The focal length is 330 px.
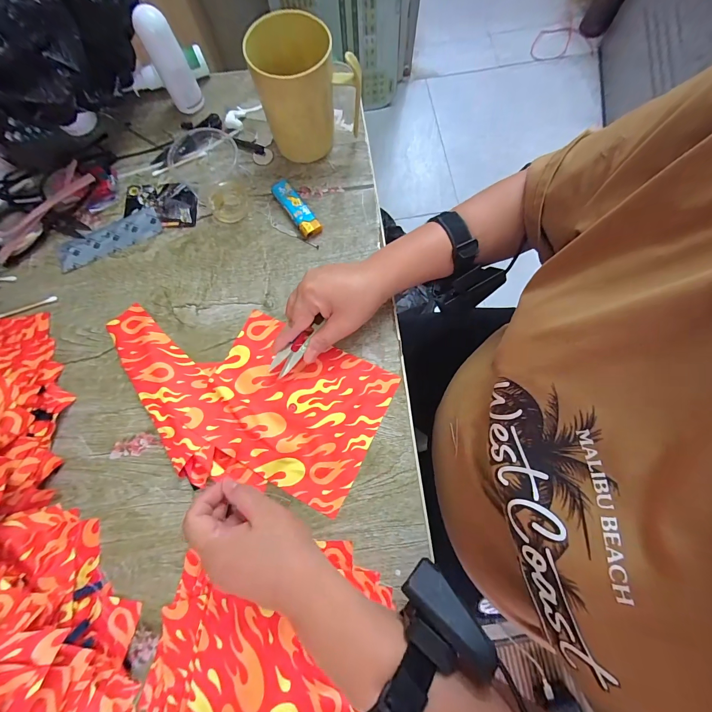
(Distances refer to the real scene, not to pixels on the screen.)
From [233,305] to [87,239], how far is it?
19.6 centimetres

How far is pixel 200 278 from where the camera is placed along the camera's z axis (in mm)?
377

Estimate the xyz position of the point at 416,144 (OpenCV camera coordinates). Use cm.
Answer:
(23.1, -81.1, 126.3)

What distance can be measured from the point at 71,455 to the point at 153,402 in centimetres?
9.9

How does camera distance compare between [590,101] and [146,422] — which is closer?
[146,422]

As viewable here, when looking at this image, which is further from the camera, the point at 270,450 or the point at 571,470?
the point at 270,450

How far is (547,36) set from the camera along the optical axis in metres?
1.415

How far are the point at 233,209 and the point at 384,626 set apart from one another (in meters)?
0.430

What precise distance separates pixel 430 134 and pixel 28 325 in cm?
143.8

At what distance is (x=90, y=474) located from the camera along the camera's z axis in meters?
0.331

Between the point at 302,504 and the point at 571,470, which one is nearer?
the point at 571,470

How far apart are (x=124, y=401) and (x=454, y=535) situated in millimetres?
372

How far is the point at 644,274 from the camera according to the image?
0.189m

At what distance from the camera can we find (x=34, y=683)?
23.7cm

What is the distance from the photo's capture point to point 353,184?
40.1 cm

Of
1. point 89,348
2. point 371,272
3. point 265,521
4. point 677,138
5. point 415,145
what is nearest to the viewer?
point 677,138

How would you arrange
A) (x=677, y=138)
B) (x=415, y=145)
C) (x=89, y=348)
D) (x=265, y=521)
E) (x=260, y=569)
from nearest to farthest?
(x=677, y=138)
(x=260, y=569)
(x=265, y=521)
(x=89, y=348)
(x=415, y=145)

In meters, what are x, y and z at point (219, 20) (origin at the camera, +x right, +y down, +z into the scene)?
(-0.399, -0.980, 0.965)

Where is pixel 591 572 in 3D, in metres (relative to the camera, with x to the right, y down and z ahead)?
(0.126, 0.116, 0.176)

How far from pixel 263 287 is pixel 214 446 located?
17.7cm

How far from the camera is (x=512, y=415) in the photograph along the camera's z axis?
0.769 feet

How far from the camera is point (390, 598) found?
0.303m

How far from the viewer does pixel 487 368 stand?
31.5 centimetres
